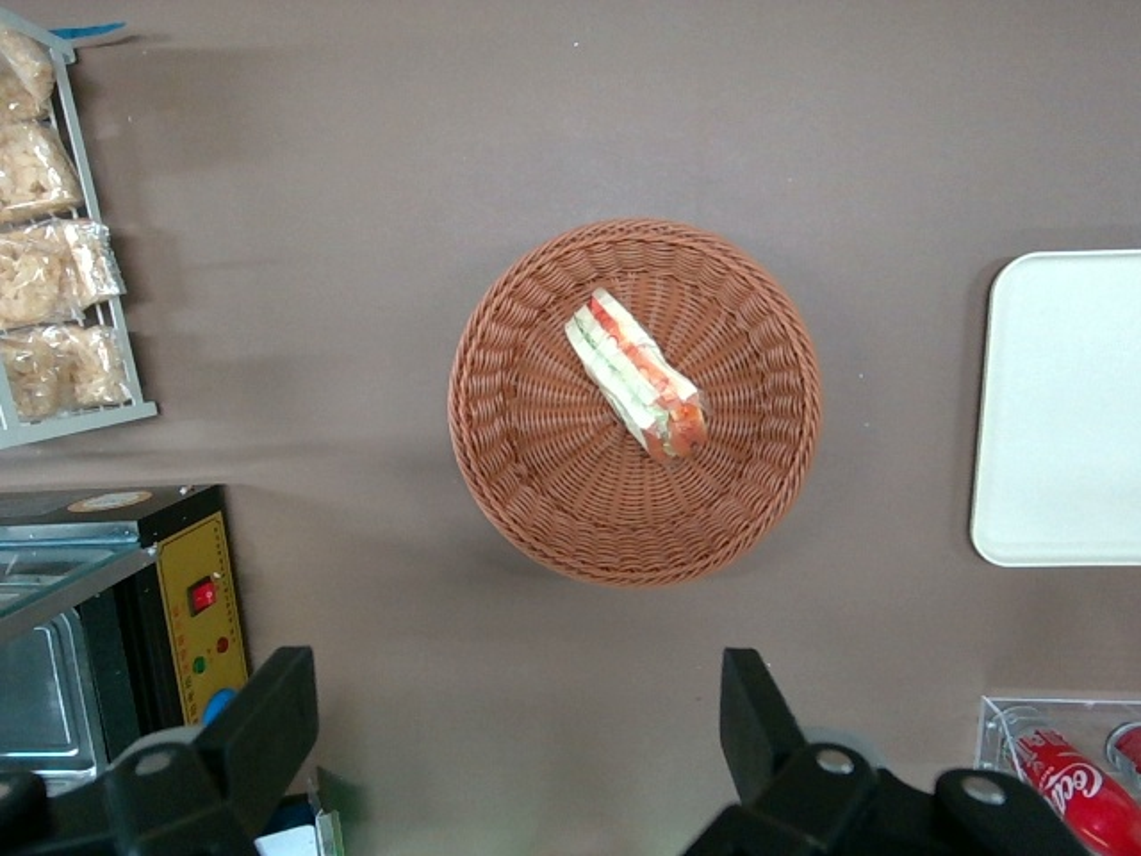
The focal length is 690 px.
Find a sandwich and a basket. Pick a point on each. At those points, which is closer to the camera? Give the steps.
Sandwich: at (637, 373), depth ≈ 50.2 cm
Basket: at (517, 446), depth ≈ 60.1 cm
Compare the depths: 50.2 < 60.1
Closer to the camera: sandwich
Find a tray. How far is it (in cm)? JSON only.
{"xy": [1063, 409], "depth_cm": 58.0}
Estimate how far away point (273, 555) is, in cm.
65.0
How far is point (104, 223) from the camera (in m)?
0.60
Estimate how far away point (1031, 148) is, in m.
0.55
